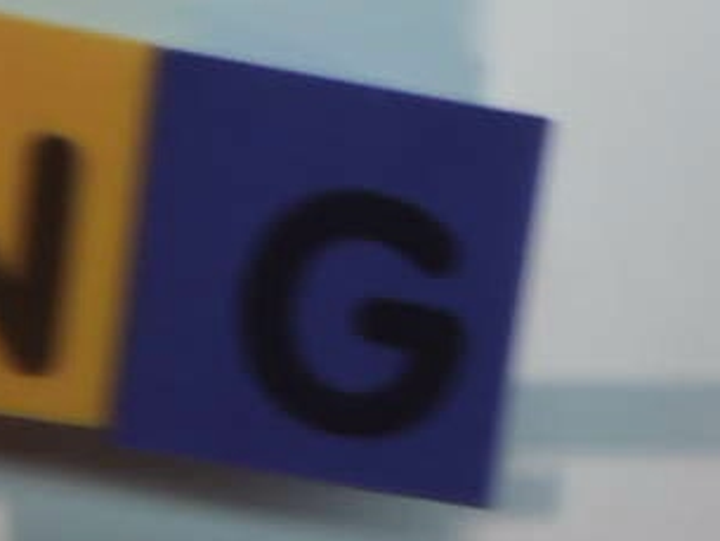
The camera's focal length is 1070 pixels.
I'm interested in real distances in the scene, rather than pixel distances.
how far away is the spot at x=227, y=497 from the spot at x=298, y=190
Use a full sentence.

The distance separating the spot at x=298, y=190 and the spot at x=227, y=497 is roughly 8.3 centimeters.

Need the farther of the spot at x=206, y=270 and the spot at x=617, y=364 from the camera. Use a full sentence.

Of the spot at x=206, y=270 and the spot at x=617, y=364, the one with the larger depth is the spot at x=617, y=364.

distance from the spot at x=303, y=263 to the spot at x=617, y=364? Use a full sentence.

The spot at x=303, y=263 and the spot at x=617, y=364 are 8.5 centimeters apart.

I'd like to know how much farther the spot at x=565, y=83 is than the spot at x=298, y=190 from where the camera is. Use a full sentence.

Along the depth axis, the spot at x=565, y=83 lies beyond the spot at x=298, y=190 by 5.4 centimeters.

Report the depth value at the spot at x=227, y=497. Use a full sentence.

Seen from the camera, the spot at x=227, y=497 lies at a depth of 20.5 centimeters.

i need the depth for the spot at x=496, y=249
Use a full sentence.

The range from the camera to the spot at x=496, y=249 is 14.9 centimeters.

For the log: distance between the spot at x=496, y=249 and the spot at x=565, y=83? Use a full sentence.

Going straight from the spot at x=496, y=249 to the spot at x=565, y=83 covers 6.2 centimeters.

